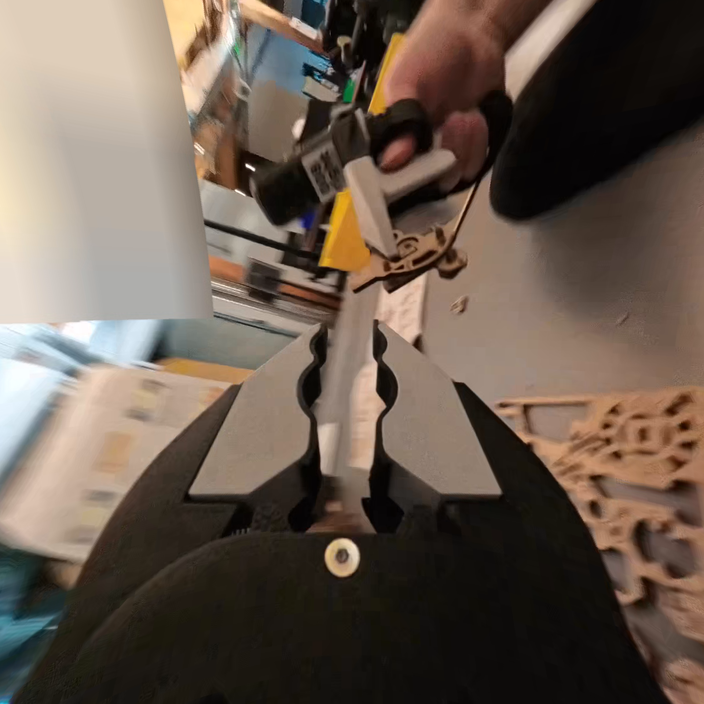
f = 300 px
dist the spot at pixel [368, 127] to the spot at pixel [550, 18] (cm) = 23.6
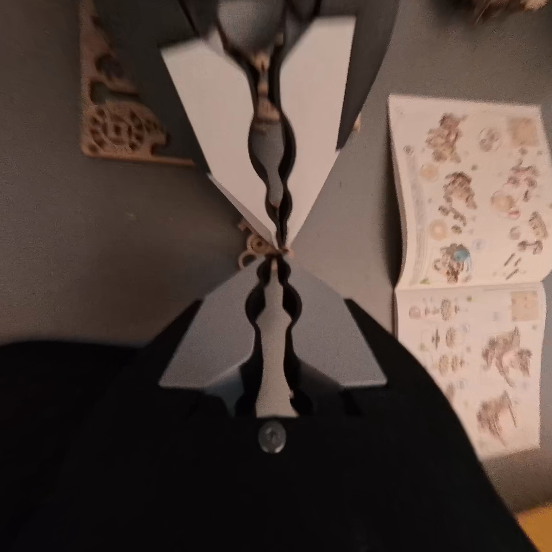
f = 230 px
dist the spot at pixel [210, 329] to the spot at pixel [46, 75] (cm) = 19.3
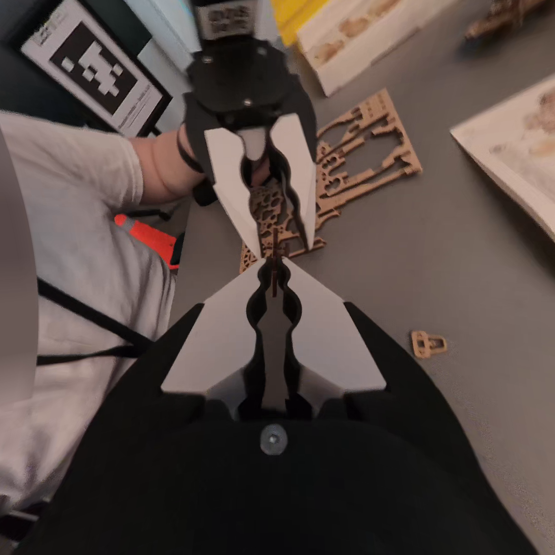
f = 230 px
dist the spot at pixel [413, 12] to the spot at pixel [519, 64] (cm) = 14.7
